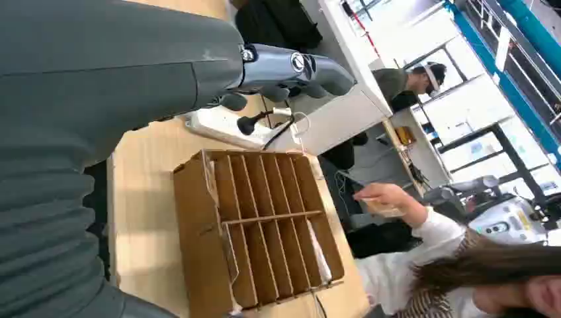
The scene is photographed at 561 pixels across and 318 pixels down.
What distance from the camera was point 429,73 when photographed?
5.922 ft

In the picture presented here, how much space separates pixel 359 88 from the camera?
593 mm

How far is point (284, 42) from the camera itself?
0.77m
